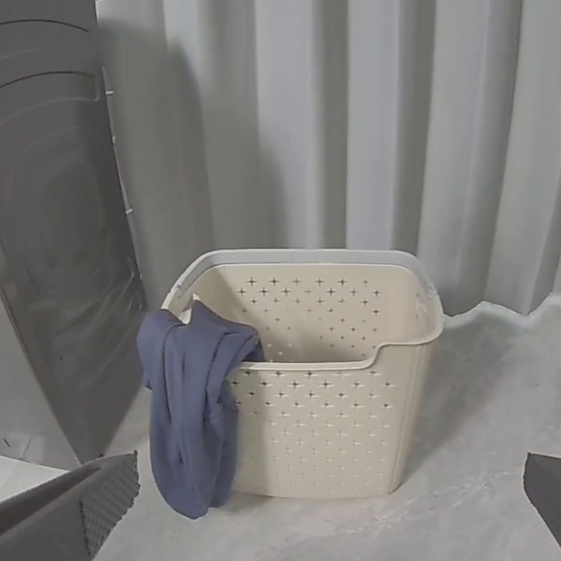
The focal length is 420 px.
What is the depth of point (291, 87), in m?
0.886
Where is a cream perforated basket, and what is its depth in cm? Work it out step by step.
Location: (349, 327)
Edges: (301, 497), (304, 250)
Span in pixels = sqrt((304 - 301)^2 + (497 - 250)^2) = 247 px
Physical span ≈ 41.8 cm
Distance from the camera = focal length * physical span / span in pixels = 420 * 41.8 / 247 = 71.1 cm
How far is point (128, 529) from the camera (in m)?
0.583
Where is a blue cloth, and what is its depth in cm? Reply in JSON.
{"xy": [186, 358], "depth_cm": 47.5}
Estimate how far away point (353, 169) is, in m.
0.987
